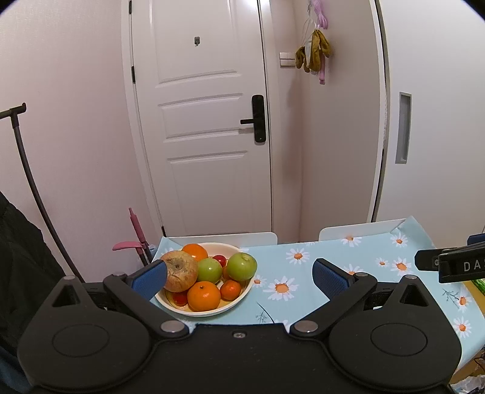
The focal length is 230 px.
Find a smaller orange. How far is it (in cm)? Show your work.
Position in the image: (231, 288)
Edges: (226, 300), (234, 280)
Apparent size = √((234 − 226)² + (300 − 280)²) = 22 px
Actual size ≈ 3.7 cm
Distance = focal length × actual size / apparent size = 230 × 3.7 / 22 = 38.7 cm
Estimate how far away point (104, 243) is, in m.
0.92
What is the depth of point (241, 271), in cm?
37.7
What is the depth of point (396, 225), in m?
0.51
